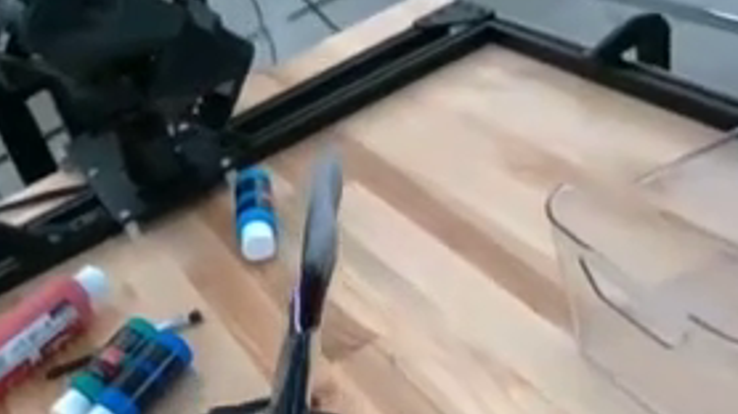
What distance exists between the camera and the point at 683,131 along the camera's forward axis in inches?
29.49

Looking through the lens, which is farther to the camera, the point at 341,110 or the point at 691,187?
the point at 341,110

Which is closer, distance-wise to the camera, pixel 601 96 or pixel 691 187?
pixel 691 187

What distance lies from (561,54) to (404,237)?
10.60 inches

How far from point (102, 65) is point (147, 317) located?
31.2 cm

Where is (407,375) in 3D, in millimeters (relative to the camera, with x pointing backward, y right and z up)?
(-581, 24, -113)

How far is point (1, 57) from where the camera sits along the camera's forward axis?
0.500 meters

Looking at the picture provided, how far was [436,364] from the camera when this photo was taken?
1.915 feet

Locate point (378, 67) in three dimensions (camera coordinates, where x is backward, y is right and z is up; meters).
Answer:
(-0.937, 0.004, 0.143)

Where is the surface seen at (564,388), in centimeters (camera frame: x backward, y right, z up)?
(-54.9, 11.6, -11.2)

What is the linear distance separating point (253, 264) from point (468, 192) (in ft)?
0.604

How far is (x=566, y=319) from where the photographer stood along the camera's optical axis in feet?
1.965

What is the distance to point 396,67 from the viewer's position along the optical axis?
91.4 cm

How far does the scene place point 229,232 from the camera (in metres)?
0.760

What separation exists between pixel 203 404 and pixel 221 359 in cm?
4.5

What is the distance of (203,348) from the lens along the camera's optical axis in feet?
2.092

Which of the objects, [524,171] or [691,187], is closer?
[691,187]

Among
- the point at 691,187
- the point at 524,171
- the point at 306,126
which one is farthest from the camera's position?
the point at 306,126

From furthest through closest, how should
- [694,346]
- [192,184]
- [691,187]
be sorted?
[192,184], [691,187], [694,346]

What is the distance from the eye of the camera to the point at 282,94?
0.919 meters

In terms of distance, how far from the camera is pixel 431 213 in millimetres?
723

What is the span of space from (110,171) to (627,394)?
533mm

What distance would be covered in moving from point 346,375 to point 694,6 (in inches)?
97.35
